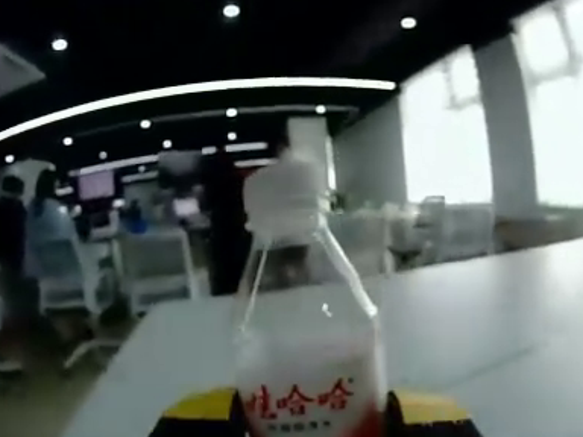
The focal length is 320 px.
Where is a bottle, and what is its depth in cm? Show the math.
Position in the image: (307, 326)
Edges: (237, 368), (382, 352)
Size in pixels = √((382 - 237)² + (368 - 352)²) = 146 px
Physical size ≈ 4.4 cm
Distance from the camera = focal length × physical size / size in pixels = 320 × 4.4 / 146 = 9.6 cm
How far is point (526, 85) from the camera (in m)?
2.107
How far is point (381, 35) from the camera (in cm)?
301.0
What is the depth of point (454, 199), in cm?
344.5
